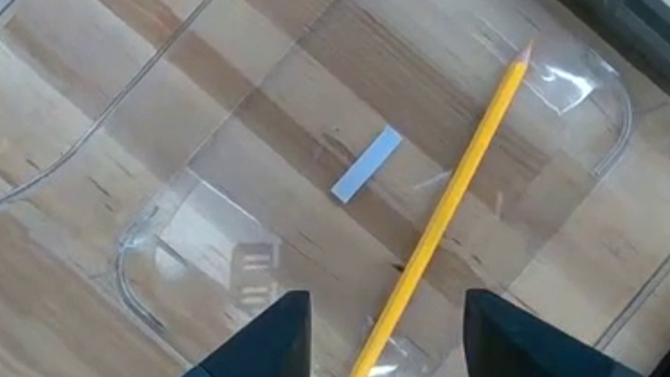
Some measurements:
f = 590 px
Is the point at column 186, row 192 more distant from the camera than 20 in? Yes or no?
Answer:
No.
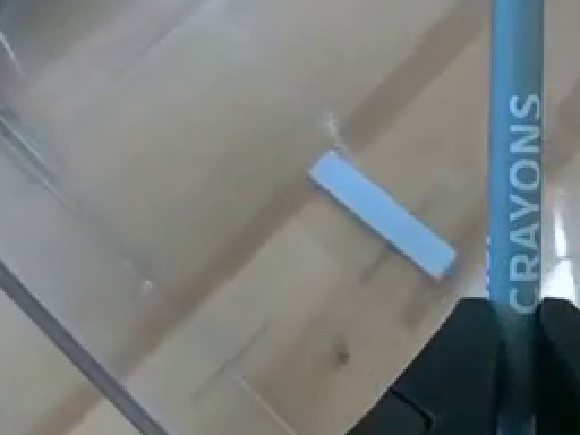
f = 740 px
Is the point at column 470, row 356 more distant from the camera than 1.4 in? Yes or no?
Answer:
Yes.
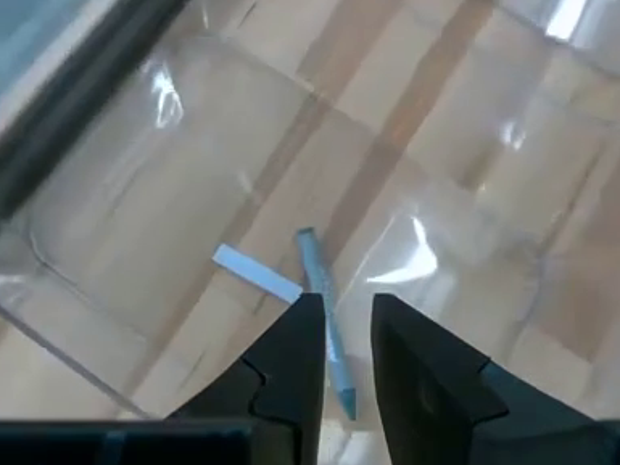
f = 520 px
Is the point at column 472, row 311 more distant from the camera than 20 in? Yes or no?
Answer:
No.
